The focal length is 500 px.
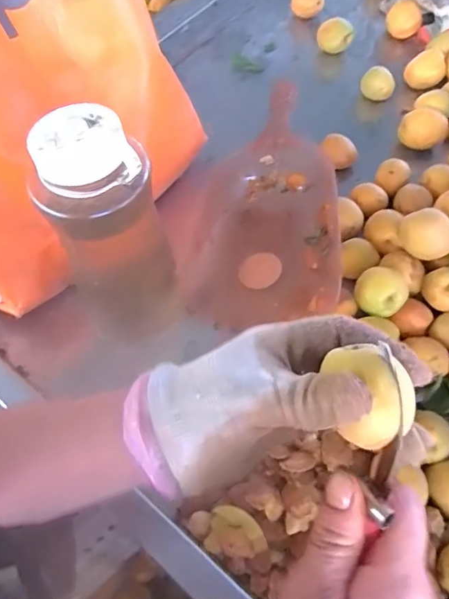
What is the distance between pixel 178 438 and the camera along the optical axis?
0.254 metres

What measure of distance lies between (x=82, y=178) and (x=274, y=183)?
293 mm

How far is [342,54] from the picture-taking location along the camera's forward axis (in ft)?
2.339

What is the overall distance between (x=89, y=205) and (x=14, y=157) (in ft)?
0.404

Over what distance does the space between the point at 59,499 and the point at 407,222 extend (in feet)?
1.263

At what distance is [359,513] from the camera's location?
23.3cm

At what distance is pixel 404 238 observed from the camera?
49.2cm

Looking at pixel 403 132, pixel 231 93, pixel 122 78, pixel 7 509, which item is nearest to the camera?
pixel 7 509

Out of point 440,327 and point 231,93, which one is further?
point 231,93

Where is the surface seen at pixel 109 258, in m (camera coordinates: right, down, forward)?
(-0.119, -0.043, 0.506)

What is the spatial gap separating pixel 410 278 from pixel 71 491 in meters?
0.363

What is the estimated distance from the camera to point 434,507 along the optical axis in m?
0.402

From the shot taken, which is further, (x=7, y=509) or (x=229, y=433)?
(x=7, y=509)

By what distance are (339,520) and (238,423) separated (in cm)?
6.1

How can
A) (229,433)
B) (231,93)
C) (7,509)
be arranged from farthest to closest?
(231,93)
(7,509)
(229,433)

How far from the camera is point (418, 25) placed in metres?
0.707

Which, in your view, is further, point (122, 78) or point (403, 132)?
point (403, 132)

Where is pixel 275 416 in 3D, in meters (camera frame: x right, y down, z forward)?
(0.023, 0.054, 0.241)

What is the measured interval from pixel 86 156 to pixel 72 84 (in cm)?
14.9

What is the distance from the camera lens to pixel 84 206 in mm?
349

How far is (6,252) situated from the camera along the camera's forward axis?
468mm

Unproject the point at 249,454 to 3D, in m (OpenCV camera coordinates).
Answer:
(0.012, 0.079, 0.264)

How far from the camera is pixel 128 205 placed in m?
0.367
